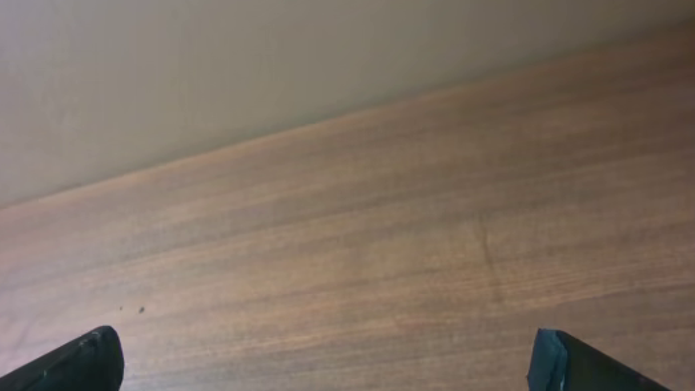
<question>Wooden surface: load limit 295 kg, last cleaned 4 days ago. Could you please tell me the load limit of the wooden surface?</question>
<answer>The load limit of the wooden surface is 295 kg.</answer>
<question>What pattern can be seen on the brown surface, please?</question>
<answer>Streaky wood grain</answer>
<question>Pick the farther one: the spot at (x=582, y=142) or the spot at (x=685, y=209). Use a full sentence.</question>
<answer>Of the spot at (x=582, y=142) and the spot at (x=685, y=209), the one farther from the camera is the spot at (x=582, y=142).</answer>
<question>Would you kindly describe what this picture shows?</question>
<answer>It shows a mostly bare brown wooden surface with a couple of tiny dark specks, a plain pale surface behind it, and two dark gripper fingertips at the bottom corners.</answer>
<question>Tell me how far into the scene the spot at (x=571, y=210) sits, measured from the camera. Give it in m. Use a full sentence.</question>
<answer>The distance from the camera to the spot at (x=571, y=210) is 0.349 meters.</answer>
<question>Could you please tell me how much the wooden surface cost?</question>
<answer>The photo can't show what the wooden surface cost.</answer>
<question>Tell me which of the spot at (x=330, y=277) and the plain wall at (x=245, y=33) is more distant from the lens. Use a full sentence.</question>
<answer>Of the spot at (x=330, y=277) and the plain wall at (x=245, y=33), the one with the larger depth is the plain wall at (x=245, y=33).</answer>
